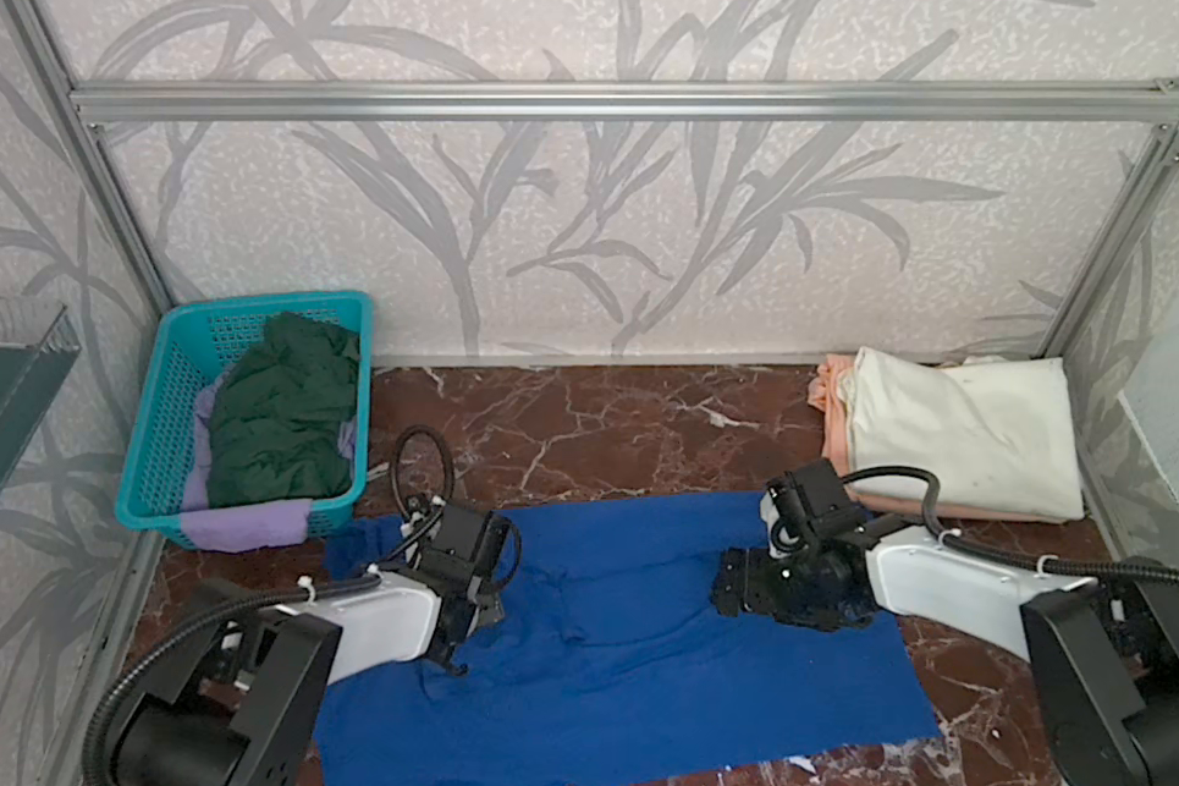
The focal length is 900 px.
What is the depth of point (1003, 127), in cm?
102.8
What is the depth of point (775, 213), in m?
1.115
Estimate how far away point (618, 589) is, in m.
1.009
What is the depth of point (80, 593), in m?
1.007
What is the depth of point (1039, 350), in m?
1.276
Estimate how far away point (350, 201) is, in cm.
108.7
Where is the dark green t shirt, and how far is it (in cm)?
(281, 413), 108.7 cm
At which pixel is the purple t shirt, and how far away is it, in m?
(235, 528), 0.943 m
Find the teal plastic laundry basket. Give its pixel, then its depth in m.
(191, 341), 1.177 m
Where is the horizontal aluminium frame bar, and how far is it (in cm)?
(1095, 102), 96.6 cm
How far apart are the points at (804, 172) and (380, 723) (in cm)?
78.2
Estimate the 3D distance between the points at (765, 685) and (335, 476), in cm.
53.9
